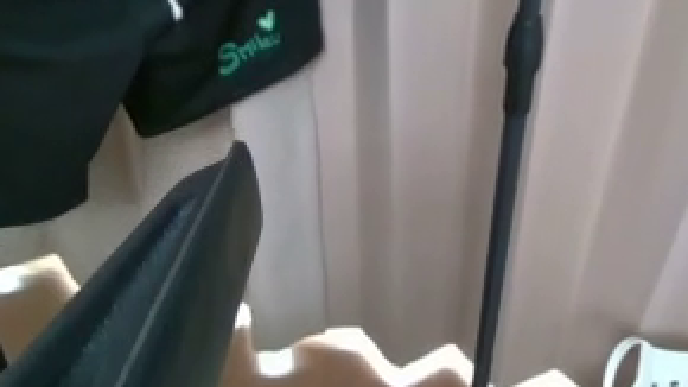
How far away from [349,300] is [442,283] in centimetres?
19.4

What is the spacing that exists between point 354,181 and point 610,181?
412 mm

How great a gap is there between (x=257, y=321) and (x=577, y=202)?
2.117 feet

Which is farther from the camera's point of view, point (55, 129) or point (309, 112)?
point (309, 112)

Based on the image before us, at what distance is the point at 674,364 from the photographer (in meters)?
1.041

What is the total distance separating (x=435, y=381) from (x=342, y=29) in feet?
2.343

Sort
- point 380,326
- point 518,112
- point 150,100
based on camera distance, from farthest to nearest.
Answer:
point 380,326 → point 150,100 → point 518,112

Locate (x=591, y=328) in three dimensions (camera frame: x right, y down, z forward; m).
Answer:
(0.427, 0.234, 1.254)

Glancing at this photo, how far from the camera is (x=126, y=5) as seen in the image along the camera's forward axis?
0.801 meters

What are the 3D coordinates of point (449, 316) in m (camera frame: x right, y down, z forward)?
(0.196, 0.227, 1.380)

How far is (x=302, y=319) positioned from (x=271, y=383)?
0.428 feet

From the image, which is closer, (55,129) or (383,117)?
(55,129)

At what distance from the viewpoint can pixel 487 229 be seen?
121.9 centimetres

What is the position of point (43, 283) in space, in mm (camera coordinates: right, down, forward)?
(-585, 182, 1633)

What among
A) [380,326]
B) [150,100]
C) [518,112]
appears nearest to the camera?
[518,112]

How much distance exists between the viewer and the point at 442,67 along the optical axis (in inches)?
41.61

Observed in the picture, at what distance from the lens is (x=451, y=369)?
1.460 meters

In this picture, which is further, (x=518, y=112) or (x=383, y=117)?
(x=383, y=117)

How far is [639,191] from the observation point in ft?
3.428

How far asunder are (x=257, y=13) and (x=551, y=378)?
854mm

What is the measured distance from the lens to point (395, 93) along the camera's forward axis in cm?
110.4

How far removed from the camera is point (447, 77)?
3.487 ft

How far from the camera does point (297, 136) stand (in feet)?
3.941
